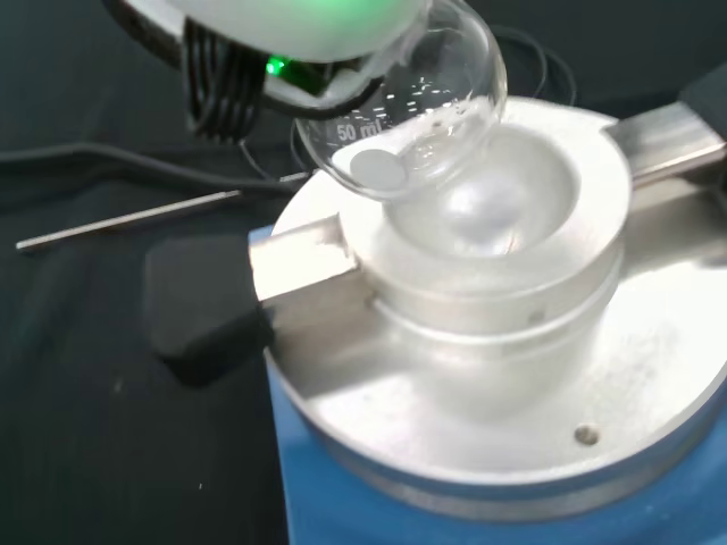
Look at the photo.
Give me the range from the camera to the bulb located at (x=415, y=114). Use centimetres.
15.1 cm.

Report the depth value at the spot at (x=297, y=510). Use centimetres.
That's 20.4 cm.

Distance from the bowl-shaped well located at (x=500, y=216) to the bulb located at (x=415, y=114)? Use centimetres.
My estimate is 5.3 cm.

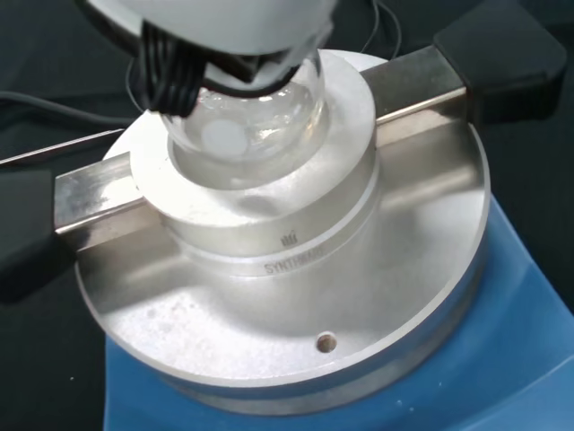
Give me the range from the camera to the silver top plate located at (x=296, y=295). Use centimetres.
16.3 cm.

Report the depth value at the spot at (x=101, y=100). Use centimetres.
That's 38.6 cm.

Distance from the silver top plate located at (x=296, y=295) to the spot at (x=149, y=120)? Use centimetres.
My estimate is 7.6 cm.

